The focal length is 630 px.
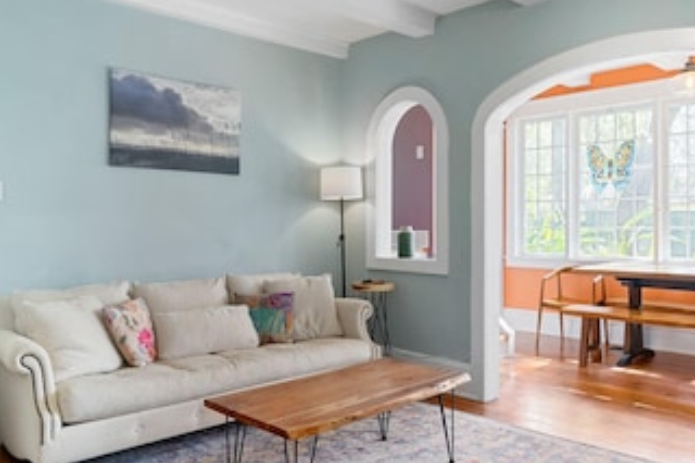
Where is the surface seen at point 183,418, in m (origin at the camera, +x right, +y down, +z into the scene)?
(-0.84, 0.97, 3.38)

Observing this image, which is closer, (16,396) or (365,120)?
(16,396)

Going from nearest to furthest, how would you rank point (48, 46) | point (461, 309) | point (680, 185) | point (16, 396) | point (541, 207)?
point (16, 396) → point (48, 46) → point (461, 309) → point (680, 185) → point (541, 207)

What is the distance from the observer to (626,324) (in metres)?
5.40

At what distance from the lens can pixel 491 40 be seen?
4288mm

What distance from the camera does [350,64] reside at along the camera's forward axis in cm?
534

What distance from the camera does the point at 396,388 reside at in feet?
9.84

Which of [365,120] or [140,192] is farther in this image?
[365,120]

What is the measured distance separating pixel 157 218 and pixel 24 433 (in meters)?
1.63

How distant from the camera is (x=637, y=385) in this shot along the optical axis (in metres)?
4.50

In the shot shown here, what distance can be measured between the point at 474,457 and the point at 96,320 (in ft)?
7.09

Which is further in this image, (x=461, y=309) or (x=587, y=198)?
(x=587, y=198)

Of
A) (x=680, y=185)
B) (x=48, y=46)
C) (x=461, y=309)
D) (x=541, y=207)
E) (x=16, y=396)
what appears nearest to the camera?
(x=16, y=396)

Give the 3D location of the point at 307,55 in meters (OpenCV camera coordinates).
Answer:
(-0.31, -1.45, 5.17)

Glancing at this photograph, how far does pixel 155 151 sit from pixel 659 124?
4482mm

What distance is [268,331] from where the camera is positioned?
13.5 ft

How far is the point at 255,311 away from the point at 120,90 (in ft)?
5.43

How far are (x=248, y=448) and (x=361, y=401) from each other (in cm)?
99

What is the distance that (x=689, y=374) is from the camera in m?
4.77

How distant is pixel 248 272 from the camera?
481cm

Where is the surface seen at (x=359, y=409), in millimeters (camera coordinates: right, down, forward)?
(62, 762, 2707)

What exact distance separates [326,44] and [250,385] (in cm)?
294

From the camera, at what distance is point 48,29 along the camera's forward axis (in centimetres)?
382
